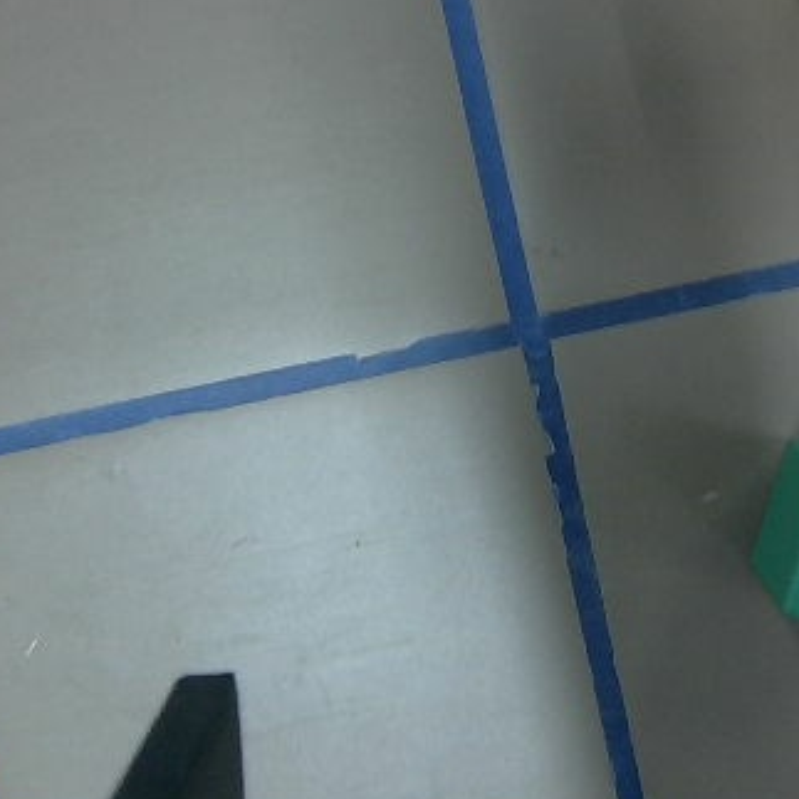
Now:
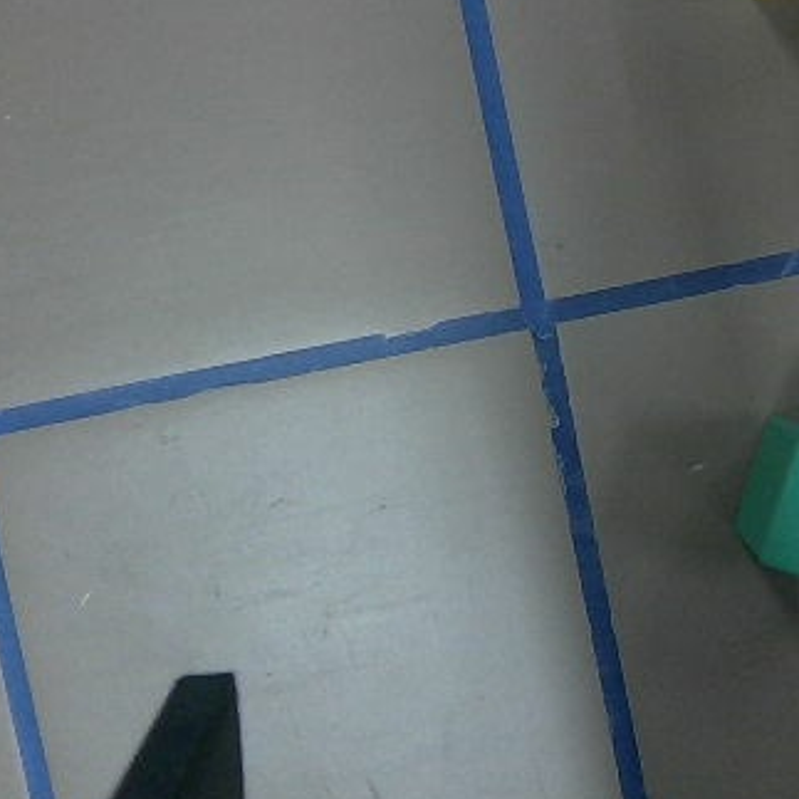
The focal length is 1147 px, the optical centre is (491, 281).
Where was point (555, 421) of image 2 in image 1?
[550, 448]
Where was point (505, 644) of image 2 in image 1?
[497, 690]
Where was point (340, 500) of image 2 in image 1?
[311, 538]
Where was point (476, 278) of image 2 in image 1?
[458, 290]
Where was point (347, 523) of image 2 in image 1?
[319, 562]
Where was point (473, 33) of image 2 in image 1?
[452, 9]
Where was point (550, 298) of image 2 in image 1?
[543, 311]
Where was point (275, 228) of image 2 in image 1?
[229, 237]
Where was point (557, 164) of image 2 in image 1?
[550, 160]
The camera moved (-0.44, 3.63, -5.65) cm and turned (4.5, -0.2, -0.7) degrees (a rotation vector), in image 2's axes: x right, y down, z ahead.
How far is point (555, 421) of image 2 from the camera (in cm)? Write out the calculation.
In image 1: (550, 448)
Lens distortion: small
Without the rotation = (550, 448) rotated by (-4.5, 0.2, 0.7) degrees = (552, 542)
Shift in y = 542 − 421 = 121 px
Pixels from centre = 542 − 281 = 261 px
Depth = (focal length × move down − pixels from centre × move ahead) ÷ shift = (1147 × 3.63 − 261 × (-5.65)) ÷ 121 = (4163.61 − (-1474.65)) ÷ 121 = 5638.26 ÷ 121 = 46.6 cm
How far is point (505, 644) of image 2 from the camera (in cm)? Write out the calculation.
In image 1: (497, 690)
Lens distortion: small
Without the rotation = (497, 690) rotated by (-4.5, 0.2, 0.7) degrees = (496, 795)
Shift in y = 795 − 644 = 151 px
Pixels from centre = 795 − 281 = 514 px
Depth = (focal length × move down − pixels from centre × move ahead) ÷ shift = (1147 × 3.63 − 514 × (-5.65)) ÷ 151 = (4163.61 − (-2904.1)) ÷ 151 = 7067.71 ÷ 151 = 46.8 cm
